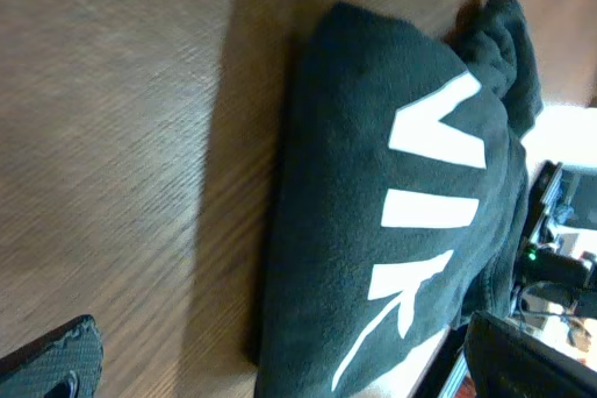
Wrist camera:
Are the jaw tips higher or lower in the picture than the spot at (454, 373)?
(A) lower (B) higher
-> B
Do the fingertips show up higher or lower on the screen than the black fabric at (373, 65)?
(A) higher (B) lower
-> B
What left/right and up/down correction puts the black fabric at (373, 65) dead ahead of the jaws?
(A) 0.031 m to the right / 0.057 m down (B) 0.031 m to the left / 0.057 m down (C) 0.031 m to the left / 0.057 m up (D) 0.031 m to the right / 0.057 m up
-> D
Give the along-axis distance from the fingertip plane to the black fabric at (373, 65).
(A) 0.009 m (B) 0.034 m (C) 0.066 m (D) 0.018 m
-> C
